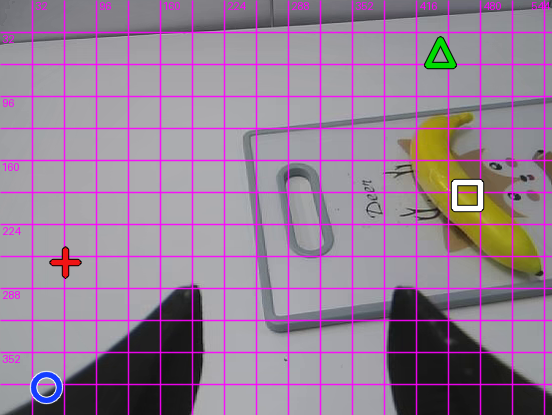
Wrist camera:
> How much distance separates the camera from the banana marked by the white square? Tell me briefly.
41.2 cm, roughly.
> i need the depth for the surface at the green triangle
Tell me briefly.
61.7 cm or so.
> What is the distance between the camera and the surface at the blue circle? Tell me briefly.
36.0 cm.
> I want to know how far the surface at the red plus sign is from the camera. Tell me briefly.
Roughly 42.8 cm from the viewpoint.
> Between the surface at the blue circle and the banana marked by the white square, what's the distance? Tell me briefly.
Roughly 35.8 cm in a straight line.
